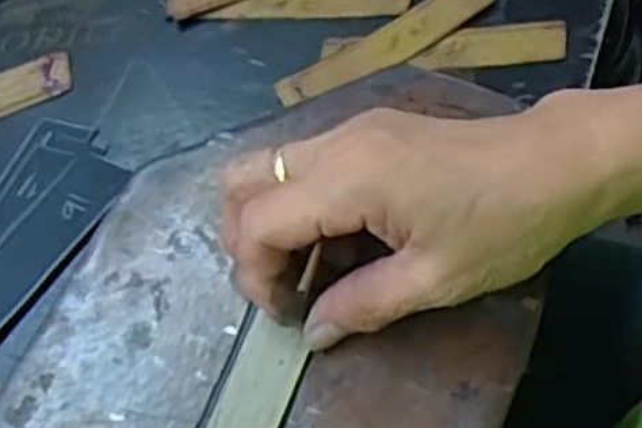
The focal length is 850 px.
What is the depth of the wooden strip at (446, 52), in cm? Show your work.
Endpoints: (320, 57), (567, 35)
Real span ≈ 12.1 cm
Apparent span = sqrt((567 - 320)^2 + (57 - 35)^2) = 248 px
Depth = focal length * real span / apparent span = 850 * 12.1 / 248 = 41.5 cm
